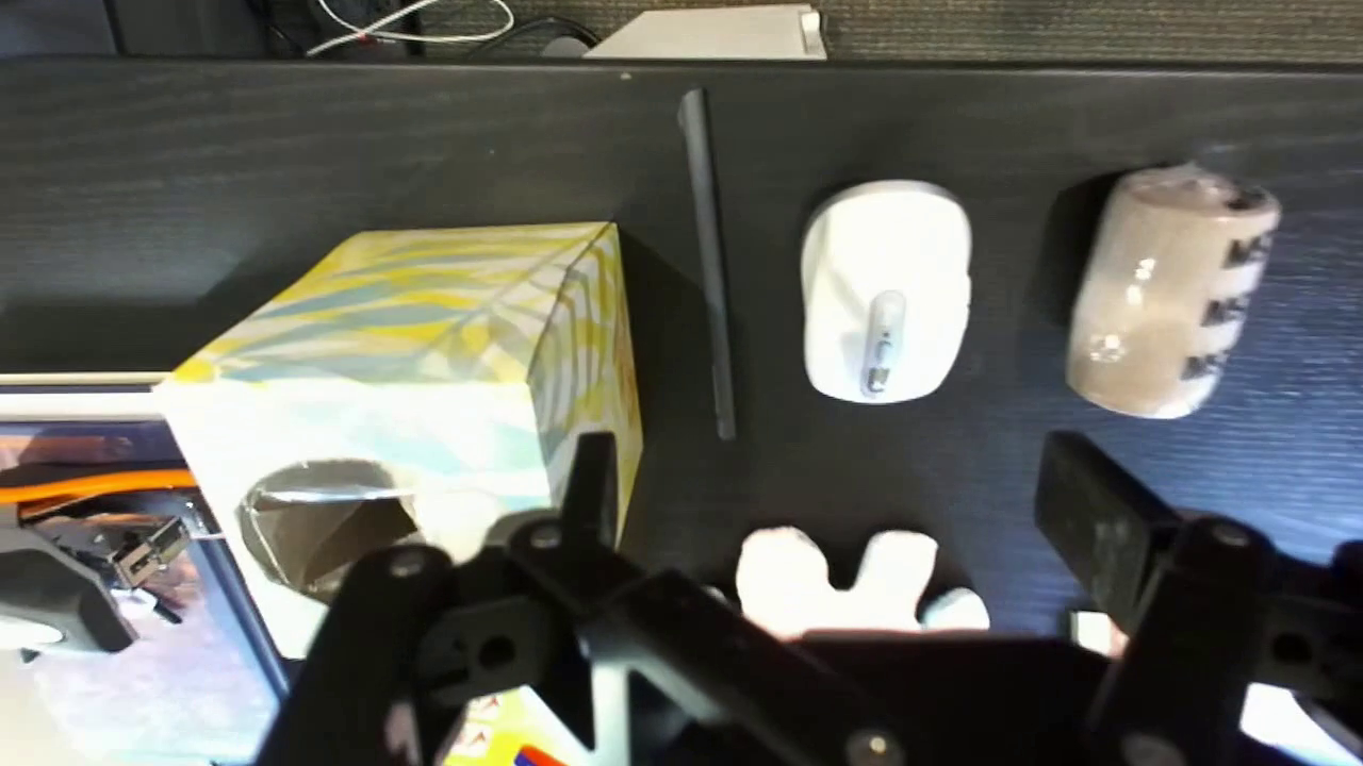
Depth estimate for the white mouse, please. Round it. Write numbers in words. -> Twenty-seven centimetres
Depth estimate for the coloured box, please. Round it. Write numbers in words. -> Twenty-five centimetres
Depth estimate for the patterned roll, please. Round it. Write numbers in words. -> Twenty-six centimetres
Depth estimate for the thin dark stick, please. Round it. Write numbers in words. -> Thirty-one centimetres
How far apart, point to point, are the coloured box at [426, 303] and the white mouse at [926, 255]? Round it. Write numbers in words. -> Seventeen centimetres
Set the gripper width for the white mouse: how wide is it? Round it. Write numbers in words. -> Six centimetres
